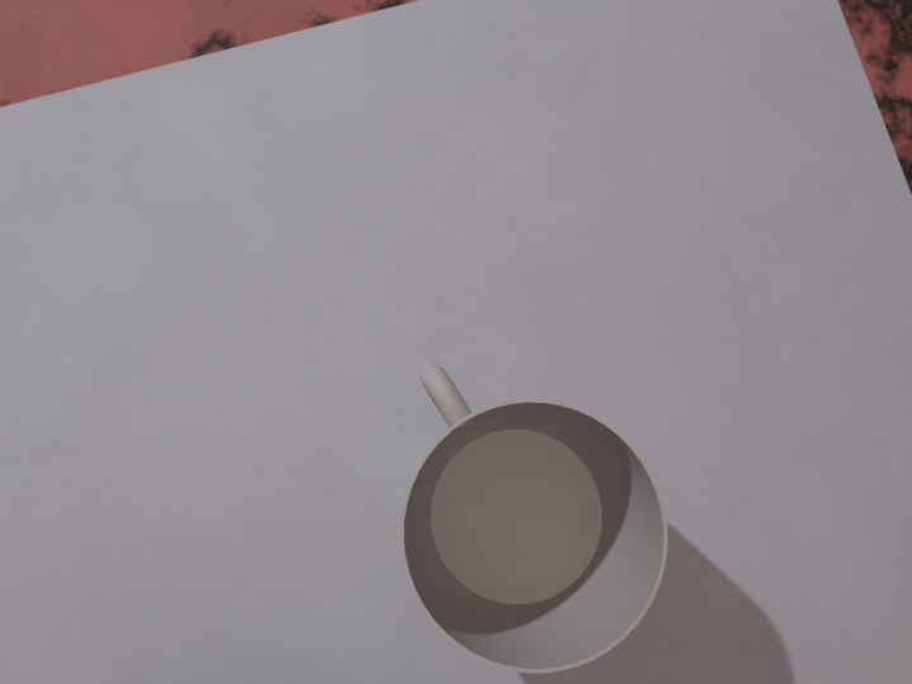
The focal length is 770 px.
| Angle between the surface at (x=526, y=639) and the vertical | 4° |
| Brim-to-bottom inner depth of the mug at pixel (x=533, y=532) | 3.1 in |
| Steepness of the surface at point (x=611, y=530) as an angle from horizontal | 80° |
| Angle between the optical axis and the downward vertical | 9° |
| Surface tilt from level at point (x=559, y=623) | 84° |
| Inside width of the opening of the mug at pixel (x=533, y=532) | 3.6 in |
